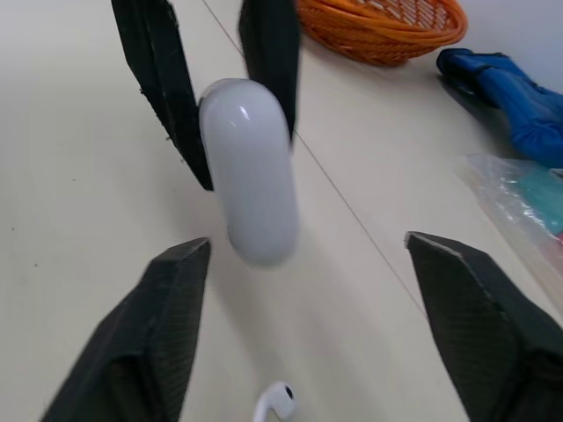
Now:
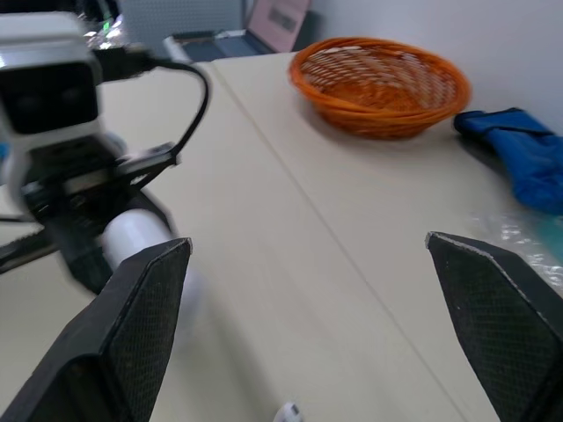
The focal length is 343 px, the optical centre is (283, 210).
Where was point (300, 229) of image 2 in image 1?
hidden
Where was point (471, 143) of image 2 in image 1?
[454, 86]
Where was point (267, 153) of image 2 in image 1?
[230, 51]
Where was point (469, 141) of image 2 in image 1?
[455, 81]
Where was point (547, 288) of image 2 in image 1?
on the gripper
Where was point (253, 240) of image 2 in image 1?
hidden
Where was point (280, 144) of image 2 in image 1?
hidden
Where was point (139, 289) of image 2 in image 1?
on the gripper
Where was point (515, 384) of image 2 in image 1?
on the gripper
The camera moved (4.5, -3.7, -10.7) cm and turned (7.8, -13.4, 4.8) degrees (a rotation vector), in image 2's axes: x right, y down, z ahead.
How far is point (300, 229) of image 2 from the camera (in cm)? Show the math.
In image 1: hidden, so can't triangulate
Estimated depth: about 41.2 cm
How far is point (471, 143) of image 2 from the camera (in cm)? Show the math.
In image 1: (454, 86)
Lens distortion: small
Without the rotation = (454, 86) rotated by (-7.8, 13.4, -4.8) degrees = (547, 103)
Parallax in x = 547 - 471 = 76 px
Pixels from centre = 547 - 283 = 264 px
Depth = (focal length * move right - pixels from centre * move ahead) / parallax = (343 * 4.5 - 264 * (-10.7)) / 76 = (1543.5 - (-2824.8)) / 76 = 4368.3 / 76 = 57.5 cm
